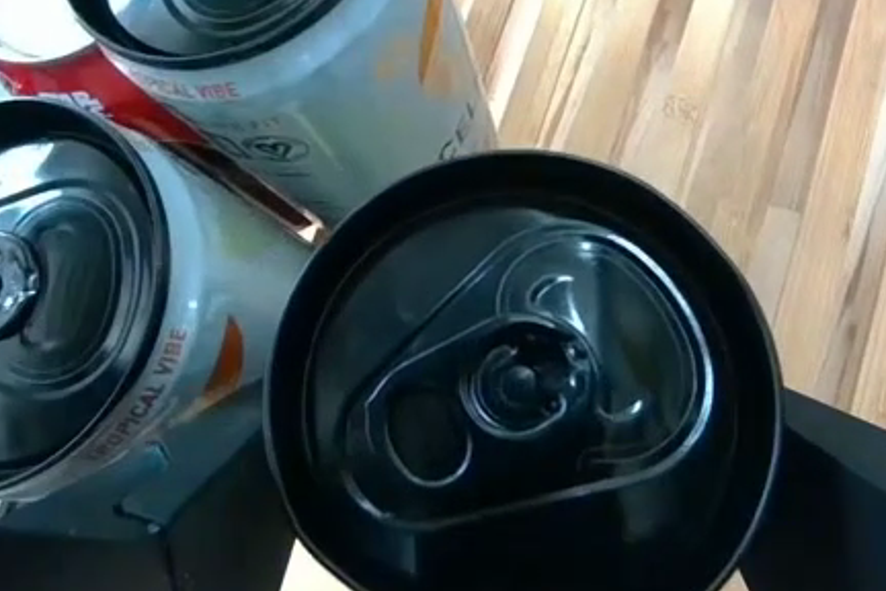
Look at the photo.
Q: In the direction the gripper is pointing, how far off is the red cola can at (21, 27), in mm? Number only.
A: 49
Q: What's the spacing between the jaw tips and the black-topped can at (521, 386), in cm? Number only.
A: 3.2
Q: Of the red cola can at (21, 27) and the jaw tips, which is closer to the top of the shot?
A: The red cola can at (21, 27)
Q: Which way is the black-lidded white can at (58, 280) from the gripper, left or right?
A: left
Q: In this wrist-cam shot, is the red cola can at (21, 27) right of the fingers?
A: No
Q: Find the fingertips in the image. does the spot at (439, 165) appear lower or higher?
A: Higher
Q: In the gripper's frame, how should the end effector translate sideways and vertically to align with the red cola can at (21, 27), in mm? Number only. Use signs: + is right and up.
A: [-99, 56]
